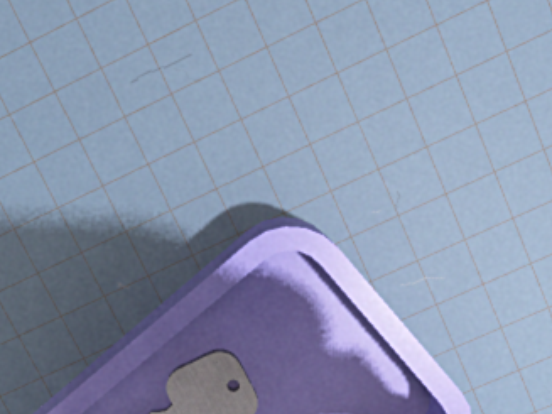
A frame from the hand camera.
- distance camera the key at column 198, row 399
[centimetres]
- 16.8 centimetres
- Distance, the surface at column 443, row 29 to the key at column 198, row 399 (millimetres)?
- 131 millimetres
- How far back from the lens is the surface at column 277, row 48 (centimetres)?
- 16.3 centimetres
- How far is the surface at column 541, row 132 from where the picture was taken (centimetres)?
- 17.2 centimetres
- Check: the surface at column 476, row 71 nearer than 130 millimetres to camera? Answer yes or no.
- no
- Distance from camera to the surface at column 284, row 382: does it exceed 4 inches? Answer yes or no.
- yes
